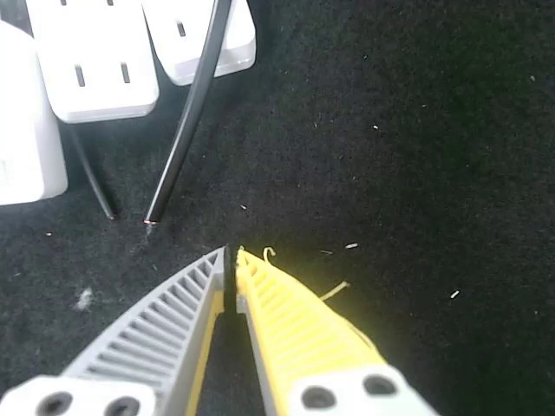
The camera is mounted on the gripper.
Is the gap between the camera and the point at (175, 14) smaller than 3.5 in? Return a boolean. False
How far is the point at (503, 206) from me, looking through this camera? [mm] 143 mm
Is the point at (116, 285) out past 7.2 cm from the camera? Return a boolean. True
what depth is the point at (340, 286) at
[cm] 14.1 cm
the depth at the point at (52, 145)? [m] 0.128 m
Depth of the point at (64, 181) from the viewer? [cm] 13.4 cm
